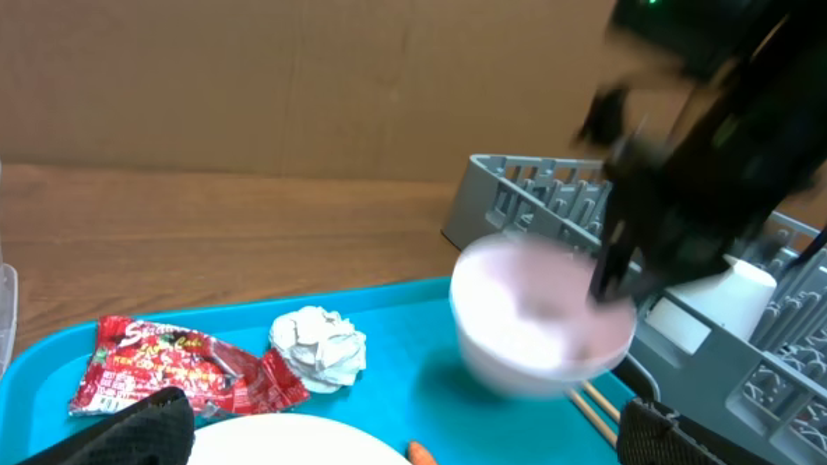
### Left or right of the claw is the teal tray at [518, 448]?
right

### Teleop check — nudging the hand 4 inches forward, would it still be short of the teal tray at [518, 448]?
yes

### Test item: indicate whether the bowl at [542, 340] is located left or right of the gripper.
right

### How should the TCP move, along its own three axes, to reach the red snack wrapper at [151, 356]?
6.2 inches left, 4.3 inches down, 5.9 inches forward

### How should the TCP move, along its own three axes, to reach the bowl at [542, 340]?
4.0 inches right, 5.2 inches down, 7.9 inches forward

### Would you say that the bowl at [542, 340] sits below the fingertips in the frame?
no

